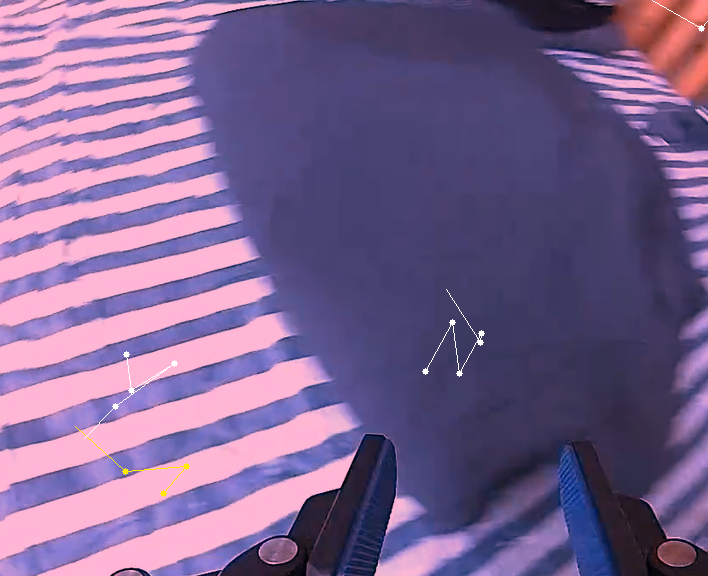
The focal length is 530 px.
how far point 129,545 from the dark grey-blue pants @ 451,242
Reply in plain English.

Measured point to point, point 129,545 and the dark grey-blue pants @ 451,242 are 20.5 cm apart.

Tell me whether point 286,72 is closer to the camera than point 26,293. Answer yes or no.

No

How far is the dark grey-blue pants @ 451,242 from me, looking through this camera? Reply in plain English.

The depth of the dark grey-blue pants @ 451,242 is 26.8 cm.

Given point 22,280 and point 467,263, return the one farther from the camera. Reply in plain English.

In this photo, of point 22,280 and point 467,263, the more distant one is point 467,263.

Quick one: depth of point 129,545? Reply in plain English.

From the look of it, point 129,545 is 16.5 cm from the camera.

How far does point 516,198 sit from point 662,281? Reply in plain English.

From point 662,281 to point 516,198 it is 12.3 cm.

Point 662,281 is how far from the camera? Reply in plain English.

The camera is separated from point 662,281 by 31.2 cm.

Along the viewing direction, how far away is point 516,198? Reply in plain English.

The z-distance from the camera to point 516,198 is 29.4 cm.

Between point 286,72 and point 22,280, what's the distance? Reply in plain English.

The estimated distance from point 22,280 to point 286,72 is 19.2 cm.

